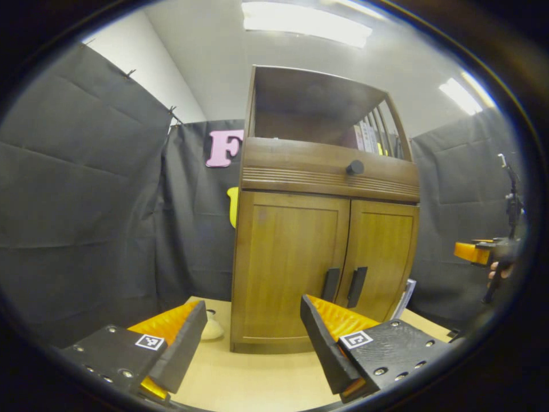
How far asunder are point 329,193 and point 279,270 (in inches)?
8.56

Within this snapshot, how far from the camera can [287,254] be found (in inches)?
14.58

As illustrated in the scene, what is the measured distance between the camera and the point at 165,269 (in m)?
0.850

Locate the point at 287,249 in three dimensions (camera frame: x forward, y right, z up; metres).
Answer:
(0.371, 0.028, -0.101)

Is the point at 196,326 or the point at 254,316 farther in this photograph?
the point at 254,316

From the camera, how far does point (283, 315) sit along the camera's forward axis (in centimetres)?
36.1

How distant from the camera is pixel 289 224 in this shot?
0.374 meters

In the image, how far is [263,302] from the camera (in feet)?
1.179

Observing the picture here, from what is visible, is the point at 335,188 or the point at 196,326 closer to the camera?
the point at 196,326

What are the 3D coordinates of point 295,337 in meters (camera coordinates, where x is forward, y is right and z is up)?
(0.357, 0.072, -0.382)

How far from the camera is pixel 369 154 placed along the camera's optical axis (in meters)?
0.418

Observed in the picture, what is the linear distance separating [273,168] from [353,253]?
281mm

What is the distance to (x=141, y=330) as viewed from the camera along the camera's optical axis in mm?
59

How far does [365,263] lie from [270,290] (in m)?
0.235

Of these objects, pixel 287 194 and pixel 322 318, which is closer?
pixel 322 318

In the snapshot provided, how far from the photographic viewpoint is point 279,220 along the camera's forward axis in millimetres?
372

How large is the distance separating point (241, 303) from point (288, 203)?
10.77 inches
